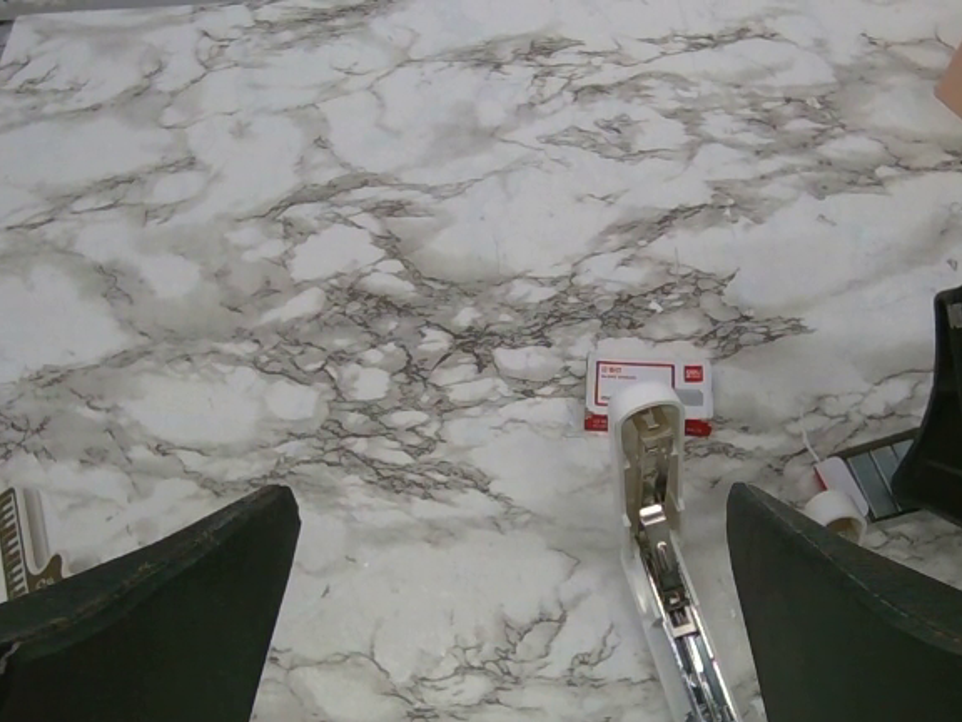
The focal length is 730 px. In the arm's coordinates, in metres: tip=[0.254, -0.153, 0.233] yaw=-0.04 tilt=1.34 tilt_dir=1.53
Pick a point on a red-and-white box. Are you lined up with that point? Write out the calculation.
Red-and-white box: at (643, 366)
Spot straight below the gripper: (531, 659)
Gap right in the picture ≈ 0.061 m
Gap up in the picture ≈ 0.149 m
Picture right, in the arm's axes = (cos(yaw), sin(yaw)) = (cos(-0.04), sin(-0.04)) = (0.999, -0.040)
Picture up, in the arm's axes = (-sin(yaw), cos(yaw)) = (0.040, 0.999)
Move = gap right × picture right + gap up × picture up = 0.061 × (0.999, -0.040) + 0.149 × (0.040, 0.999) = (0.067, 0.146) m
New position = tip + move = (0.254, -0.153) + (0.067, 0.146) = (0.321, -0.007) m
Length of the move = √(0.067² + 0.146²) = 0.161 m
Lined up (within 0.02 m)? 0.161 ≥ 0.02, so no
